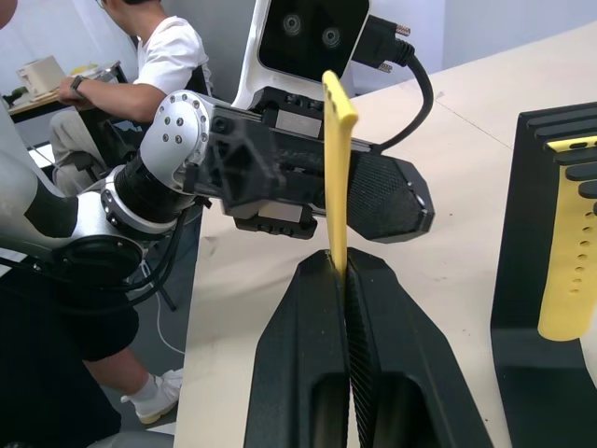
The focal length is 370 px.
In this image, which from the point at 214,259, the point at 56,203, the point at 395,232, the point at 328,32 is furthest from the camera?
the point at 214,259

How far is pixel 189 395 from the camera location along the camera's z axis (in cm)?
28.3

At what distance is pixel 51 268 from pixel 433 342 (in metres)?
0.334

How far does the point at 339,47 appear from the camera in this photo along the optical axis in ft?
0.558

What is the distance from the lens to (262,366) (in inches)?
2.48

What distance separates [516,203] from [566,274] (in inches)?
1.59

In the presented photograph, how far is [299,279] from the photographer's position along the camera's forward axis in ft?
0.254

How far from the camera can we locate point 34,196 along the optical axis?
273 mm

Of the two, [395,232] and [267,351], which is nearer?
[267,351]

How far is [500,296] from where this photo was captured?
230 millimetres

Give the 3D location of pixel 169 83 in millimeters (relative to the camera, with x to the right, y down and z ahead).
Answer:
(-362, -396, 1044)

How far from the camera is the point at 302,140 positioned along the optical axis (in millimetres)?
176

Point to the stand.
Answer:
(523,281)

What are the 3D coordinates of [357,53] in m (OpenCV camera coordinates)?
(0.030, -0.085, 0.183)

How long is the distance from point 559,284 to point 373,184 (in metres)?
0.121

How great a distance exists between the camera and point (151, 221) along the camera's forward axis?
0.306 m

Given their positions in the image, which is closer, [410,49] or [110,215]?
[410,49]

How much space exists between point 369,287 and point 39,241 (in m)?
0.299
